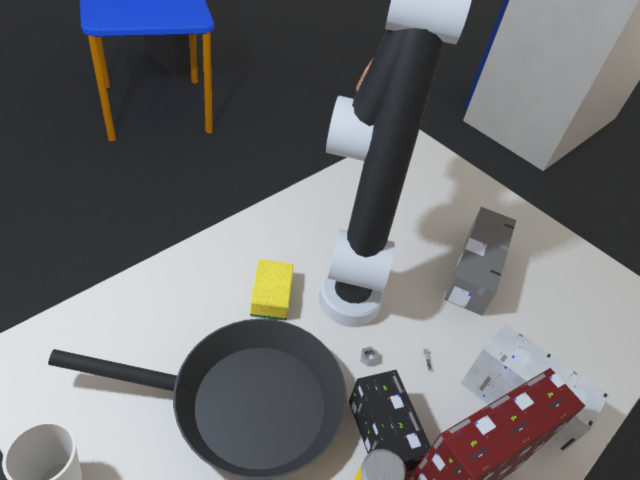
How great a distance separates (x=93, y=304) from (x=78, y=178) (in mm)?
1236

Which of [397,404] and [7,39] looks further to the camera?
[7,39]

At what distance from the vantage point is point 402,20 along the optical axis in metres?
0.64

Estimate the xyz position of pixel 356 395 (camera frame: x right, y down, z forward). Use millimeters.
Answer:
(52, 221, 758)

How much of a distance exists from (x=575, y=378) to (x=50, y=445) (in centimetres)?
69.9

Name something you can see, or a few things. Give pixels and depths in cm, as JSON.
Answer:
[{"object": "sponge", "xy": [271, 290], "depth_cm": 87.1}, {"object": "nut", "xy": [370, 352], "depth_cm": 85.5}]

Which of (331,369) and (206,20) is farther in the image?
(206,20)

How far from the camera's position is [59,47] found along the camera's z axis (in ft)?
8.21

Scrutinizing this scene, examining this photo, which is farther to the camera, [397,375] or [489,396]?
[489,396]

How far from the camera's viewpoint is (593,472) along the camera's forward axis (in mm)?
1431

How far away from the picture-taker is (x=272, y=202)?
1.07 m

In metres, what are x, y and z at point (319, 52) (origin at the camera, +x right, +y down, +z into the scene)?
(-0.003, -0.978, 2.787)

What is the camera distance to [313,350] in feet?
2.68

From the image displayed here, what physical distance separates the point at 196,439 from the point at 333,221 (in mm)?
495

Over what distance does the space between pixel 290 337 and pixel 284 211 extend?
12.13 inches

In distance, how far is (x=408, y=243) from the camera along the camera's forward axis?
3.409ft

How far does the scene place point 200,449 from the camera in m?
0.69

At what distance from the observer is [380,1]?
332.2cm
